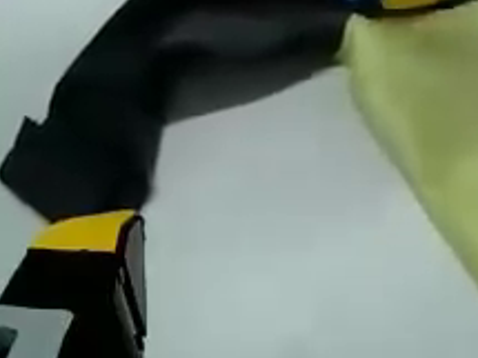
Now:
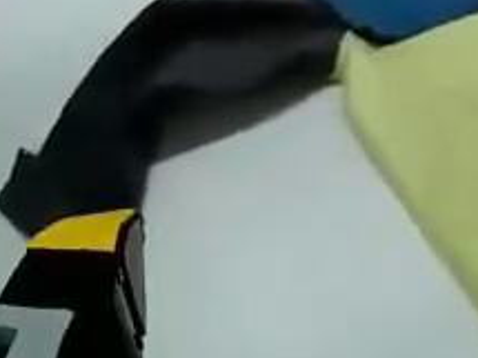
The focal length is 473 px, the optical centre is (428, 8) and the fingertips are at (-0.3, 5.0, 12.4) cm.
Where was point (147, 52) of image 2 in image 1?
[157, 16]
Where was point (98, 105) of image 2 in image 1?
[104, 70]
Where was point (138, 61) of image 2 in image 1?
[148, 25]
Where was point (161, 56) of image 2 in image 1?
[170, 22]
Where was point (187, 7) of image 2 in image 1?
out of view
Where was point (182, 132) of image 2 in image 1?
[190, 98]
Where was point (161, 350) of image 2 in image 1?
[163, 327]
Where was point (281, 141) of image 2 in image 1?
[286, 116]
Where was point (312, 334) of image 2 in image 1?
[318, 312]
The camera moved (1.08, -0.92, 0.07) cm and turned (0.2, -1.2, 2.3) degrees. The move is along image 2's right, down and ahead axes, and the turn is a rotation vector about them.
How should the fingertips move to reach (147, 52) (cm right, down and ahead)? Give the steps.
Same point in image 1: (157, 16)
Lens distortion: too large to triangulate
Estimated depth: about 27.2 cm
Right of the camera: about -18.6 cm
Down from the camera: about 2.9 cm
From the fingertips = (right, down, depth) - fingertips = (-18.6, 2.9, 27.2) - (-0.3, 5.0, 12.4) = (-18.3, -2.1, 14.8) cm
Is that point where the fingertips would close? no
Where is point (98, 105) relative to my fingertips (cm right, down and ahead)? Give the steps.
Same point in image 1: (104, 70)
Lens distortion: too large to triangulate
Estimated depth: about 23.7 cm
Right of the camera: about -20.5 cm
Down from the camera: about 6.0 cm
From the fingertips = (right, down, depth) - fingertips = (-20.5, 6.0, 23.7) - (-0.3, 5.0, 12.4) = (-20.2, 1.0, 11.3) cm
Is that point where the fingertips would close? no
